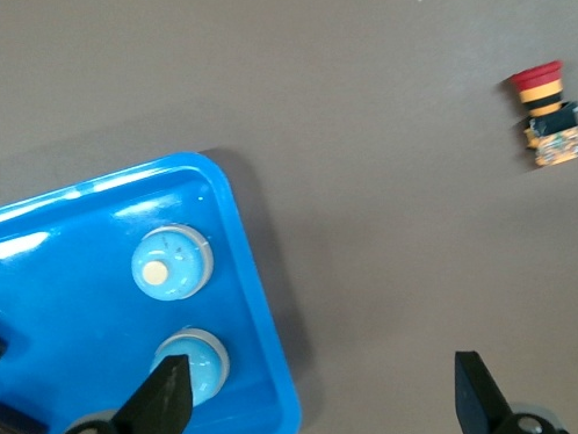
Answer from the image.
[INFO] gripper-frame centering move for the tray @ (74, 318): left by 23.9 centimeters and down by 7.8 centimeters
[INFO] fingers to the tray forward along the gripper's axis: 23.7 centimeters
